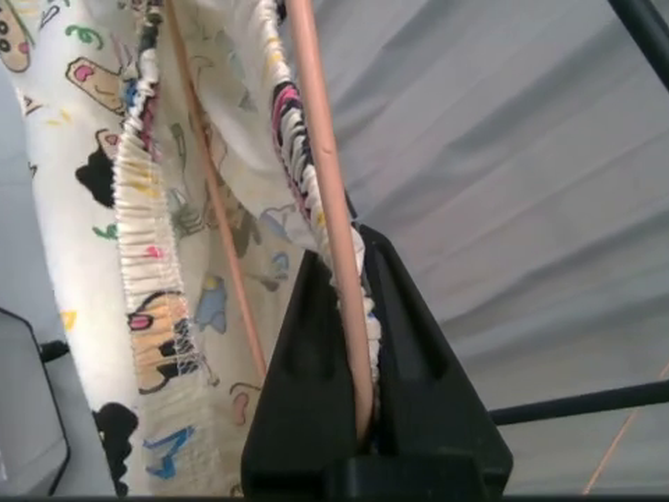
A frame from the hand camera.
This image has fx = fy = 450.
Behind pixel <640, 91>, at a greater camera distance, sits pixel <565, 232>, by eighteen centimetres.
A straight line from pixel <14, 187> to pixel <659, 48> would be one hundred twenty-four centimetres long.
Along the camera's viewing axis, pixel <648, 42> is forty-three centimetres out.
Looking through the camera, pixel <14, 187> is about one hundred five centimetres away.
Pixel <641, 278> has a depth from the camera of one hundred six centimetres.
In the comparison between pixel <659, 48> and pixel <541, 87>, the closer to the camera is pixel <659, 48>.
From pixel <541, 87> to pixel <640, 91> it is twenty-one centimetres.
